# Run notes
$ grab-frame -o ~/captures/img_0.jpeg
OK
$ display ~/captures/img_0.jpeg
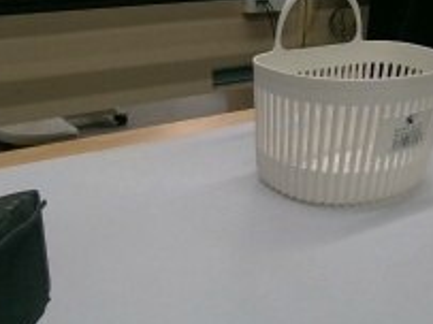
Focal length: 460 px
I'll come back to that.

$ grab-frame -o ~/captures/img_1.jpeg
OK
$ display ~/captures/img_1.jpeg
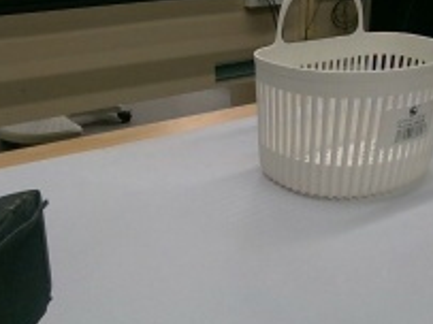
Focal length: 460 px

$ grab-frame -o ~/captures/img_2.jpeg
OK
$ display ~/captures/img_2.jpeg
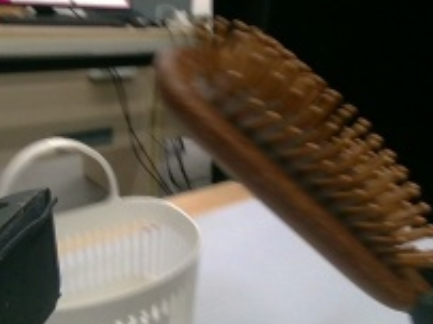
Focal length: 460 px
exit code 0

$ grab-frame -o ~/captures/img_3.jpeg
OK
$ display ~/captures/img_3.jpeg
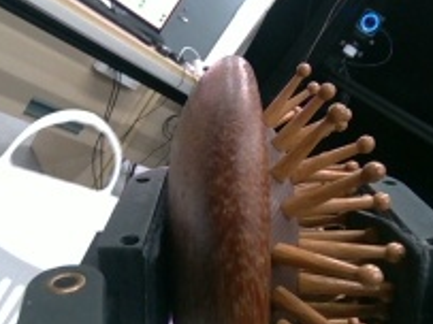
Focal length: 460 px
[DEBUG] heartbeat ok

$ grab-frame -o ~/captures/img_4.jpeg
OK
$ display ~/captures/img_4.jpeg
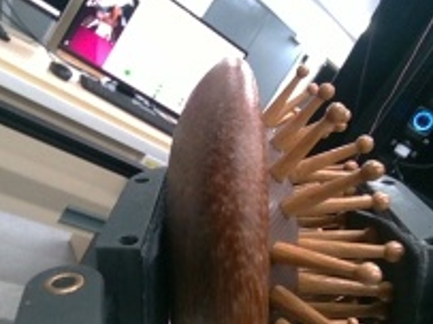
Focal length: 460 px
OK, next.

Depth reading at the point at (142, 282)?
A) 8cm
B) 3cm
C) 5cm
A
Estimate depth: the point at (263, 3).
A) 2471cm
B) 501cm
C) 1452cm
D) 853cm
B
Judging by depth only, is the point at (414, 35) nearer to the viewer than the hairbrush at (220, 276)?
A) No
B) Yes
A
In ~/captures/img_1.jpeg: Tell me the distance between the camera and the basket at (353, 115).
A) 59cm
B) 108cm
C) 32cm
C
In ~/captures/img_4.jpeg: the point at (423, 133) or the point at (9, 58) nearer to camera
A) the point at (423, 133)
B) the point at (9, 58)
B
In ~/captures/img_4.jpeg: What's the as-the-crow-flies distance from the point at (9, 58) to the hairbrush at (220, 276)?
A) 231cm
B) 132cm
B
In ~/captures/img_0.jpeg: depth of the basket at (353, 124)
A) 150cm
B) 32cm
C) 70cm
B
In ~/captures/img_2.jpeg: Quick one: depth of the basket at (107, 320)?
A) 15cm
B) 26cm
B
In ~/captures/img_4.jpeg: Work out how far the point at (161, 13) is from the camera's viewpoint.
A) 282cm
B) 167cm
B
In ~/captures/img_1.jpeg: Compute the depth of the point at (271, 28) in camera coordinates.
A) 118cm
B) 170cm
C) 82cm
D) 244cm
B
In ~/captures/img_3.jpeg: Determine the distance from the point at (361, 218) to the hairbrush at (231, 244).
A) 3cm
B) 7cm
A
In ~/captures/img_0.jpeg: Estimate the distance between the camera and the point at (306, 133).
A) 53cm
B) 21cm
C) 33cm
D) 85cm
C
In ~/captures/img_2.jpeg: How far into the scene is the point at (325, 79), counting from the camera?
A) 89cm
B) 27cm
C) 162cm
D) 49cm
C
